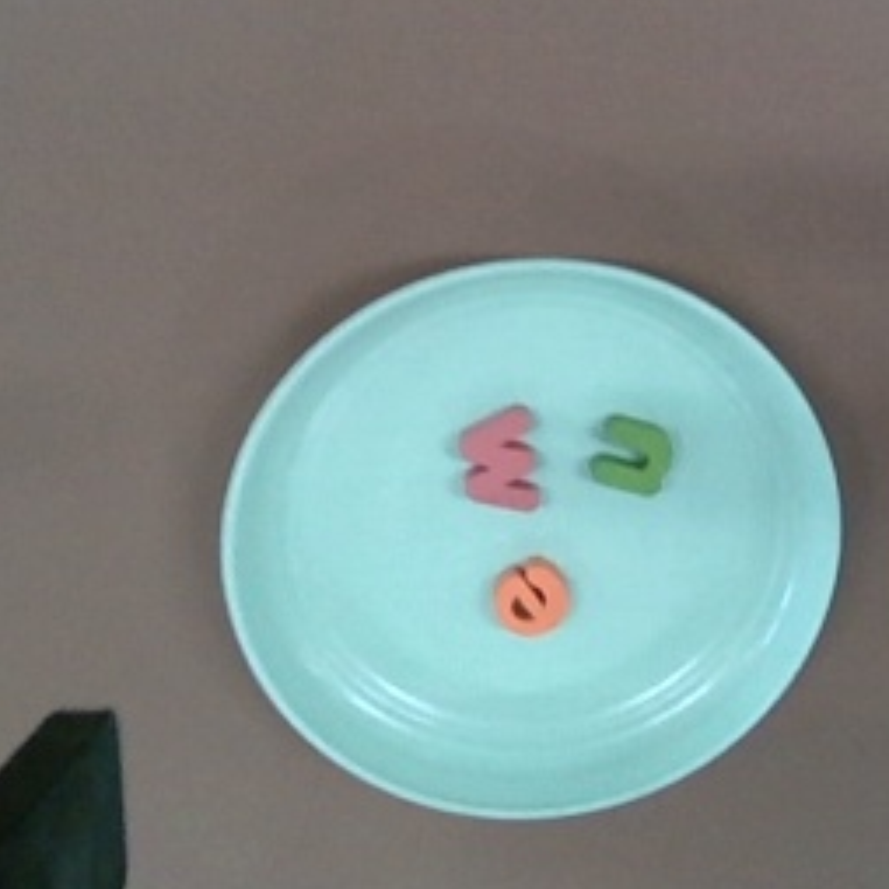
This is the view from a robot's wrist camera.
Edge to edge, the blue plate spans 19.6 cm.
